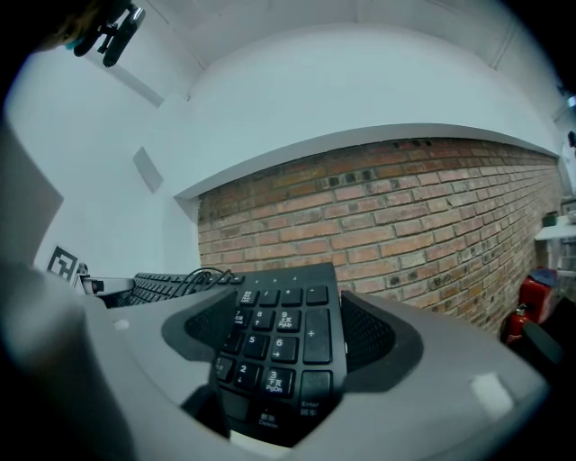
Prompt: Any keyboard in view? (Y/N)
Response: Y

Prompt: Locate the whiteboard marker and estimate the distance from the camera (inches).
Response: not visible

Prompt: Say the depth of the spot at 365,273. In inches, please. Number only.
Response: 16.8

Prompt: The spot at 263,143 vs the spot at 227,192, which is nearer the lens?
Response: spot at 263,143

